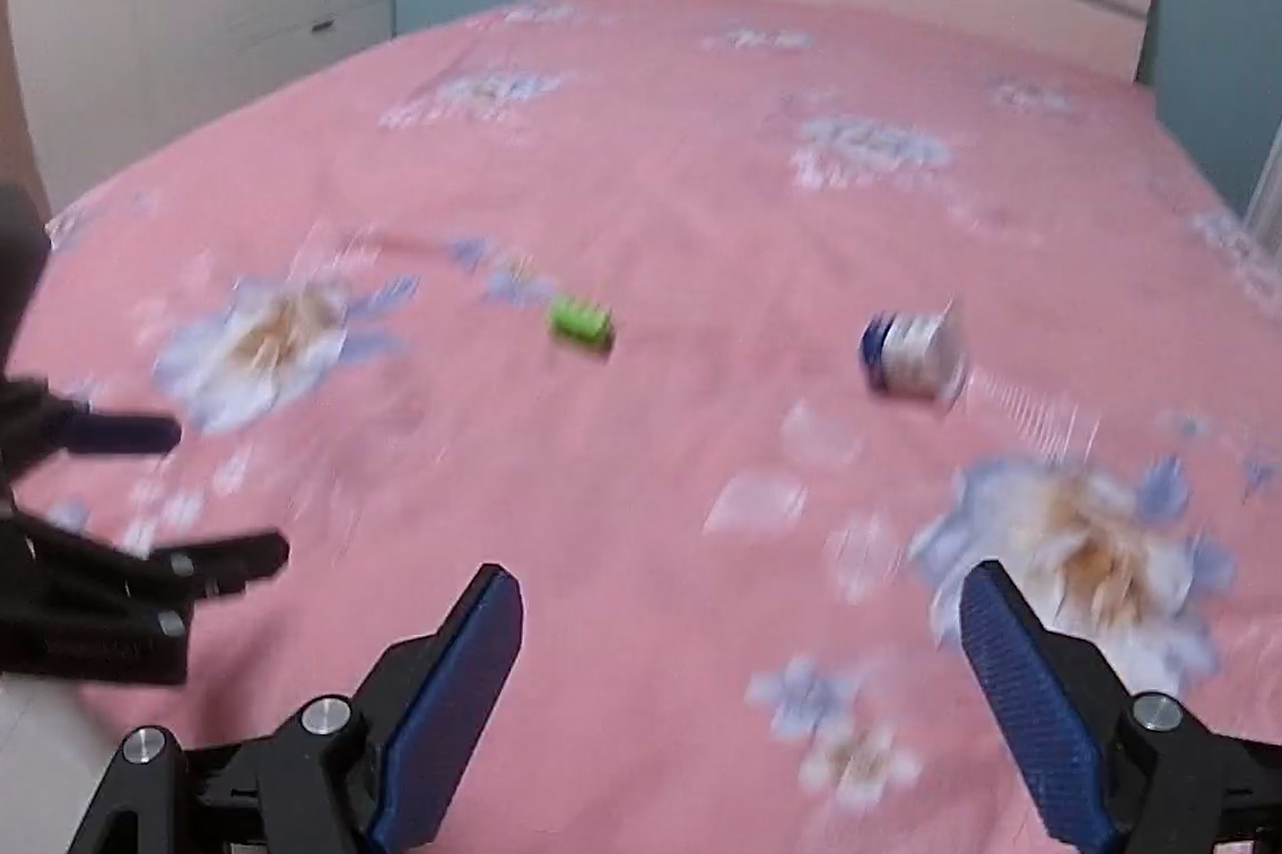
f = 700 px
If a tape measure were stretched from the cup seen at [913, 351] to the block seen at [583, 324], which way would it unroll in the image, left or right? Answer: left
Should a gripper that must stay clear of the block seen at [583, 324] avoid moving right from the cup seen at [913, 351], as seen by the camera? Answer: no
